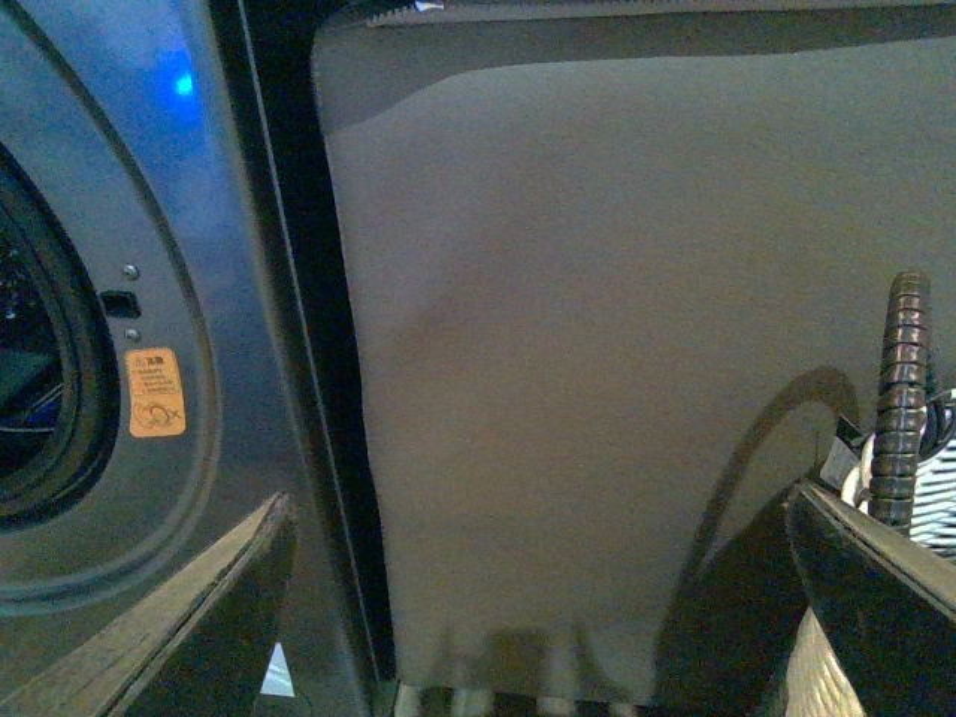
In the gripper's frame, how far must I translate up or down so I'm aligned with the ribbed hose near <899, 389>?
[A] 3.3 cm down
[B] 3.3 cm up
[A]
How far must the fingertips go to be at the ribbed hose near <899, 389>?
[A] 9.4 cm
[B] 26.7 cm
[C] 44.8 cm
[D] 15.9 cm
[D]
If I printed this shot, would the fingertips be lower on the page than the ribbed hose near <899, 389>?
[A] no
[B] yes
[B]
